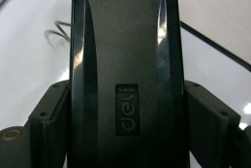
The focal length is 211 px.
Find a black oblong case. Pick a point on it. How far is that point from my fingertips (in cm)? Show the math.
Where the fingertips would meet: pixel (124, 94), depth: about 11.4 cm
Black oblong case: pixel (126, 84), depth: about 8.0 cm
Forward = object depth - fingertip depth = 8.0 - 11.4 = -3.4 cm
Right of the fingertips: about -0.2 cm
Down from the fingertips: about -0.6 cm
Total distance = sqrt(forward^2 + right^2 + down^2) = sqrt((-3.4)^2 + (-0.2)^2 + (-0.6)^2) = 3.5 cm
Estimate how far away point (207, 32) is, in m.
0.13
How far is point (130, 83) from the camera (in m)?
0.08
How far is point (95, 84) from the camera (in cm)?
8.1
